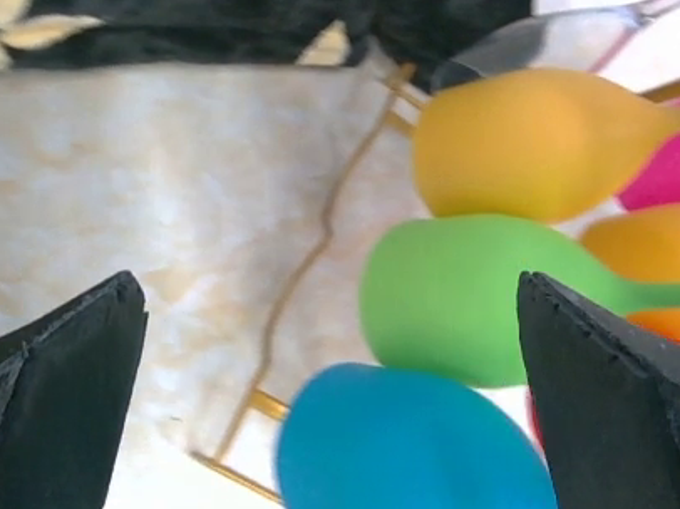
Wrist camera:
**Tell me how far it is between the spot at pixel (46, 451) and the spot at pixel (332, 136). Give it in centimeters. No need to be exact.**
I get 45 centimeters.

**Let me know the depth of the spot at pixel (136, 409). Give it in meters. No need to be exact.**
Somewhere near 0.44 meters.

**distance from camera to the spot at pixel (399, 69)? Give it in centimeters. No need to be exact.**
The depth is 56 centimeters.

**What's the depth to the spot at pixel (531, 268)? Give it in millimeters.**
Its depth is about 257 millimeters.

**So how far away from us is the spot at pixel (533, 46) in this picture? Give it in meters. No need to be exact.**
The camera is 0.36 meters from the spot at pixel (533, 46).

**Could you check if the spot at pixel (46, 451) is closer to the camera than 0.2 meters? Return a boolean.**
True

